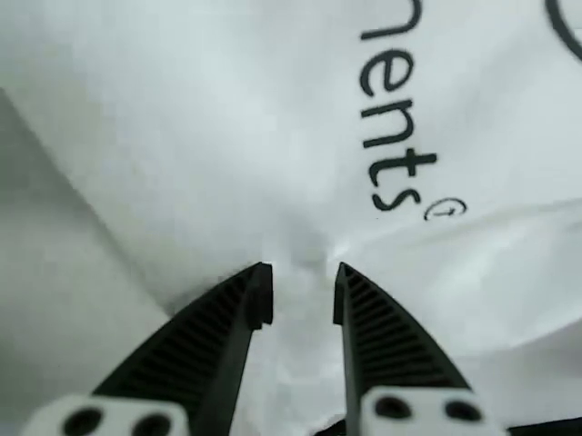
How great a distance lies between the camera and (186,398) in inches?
3.22

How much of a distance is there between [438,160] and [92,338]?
14.4 centimetres

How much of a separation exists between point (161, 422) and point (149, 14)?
0.280 feet

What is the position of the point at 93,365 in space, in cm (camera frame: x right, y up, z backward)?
(-8.3, -6.2, -17.4)

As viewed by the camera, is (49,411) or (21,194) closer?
(49,411)

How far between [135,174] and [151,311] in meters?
0.061

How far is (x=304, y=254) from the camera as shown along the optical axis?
0.455ft

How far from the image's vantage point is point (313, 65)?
104 mm

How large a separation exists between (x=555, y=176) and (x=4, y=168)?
0.160 m

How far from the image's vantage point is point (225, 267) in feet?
0.460

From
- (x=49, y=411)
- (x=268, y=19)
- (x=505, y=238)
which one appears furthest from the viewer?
(x=505, y=238)

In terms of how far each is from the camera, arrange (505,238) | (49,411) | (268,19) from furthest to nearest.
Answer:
(505,238) > (268,19) > (49,411)

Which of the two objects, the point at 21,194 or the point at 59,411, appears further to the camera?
the point at 21,194

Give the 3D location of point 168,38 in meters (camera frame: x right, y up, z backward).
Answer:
(-0.029, 0.043, -0.098)

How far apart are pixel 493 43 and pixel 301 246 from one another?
0.260 feet

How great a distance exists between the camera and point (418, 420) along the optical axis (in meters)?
0.072

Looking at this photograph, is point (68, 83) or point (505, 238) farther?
point (505, 238)

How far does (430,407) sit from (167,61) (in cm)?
9.5

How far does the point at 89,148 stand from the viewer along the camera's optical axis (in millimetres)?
112

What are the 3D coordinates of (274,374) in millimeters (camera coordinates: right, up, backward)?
(-7, -69, -182)

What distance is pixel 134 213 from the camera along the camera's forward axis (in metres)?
0.127

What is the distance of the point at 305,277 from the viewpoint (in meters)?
0.145

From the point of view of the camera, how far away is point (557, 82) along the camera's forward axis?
11.3cm
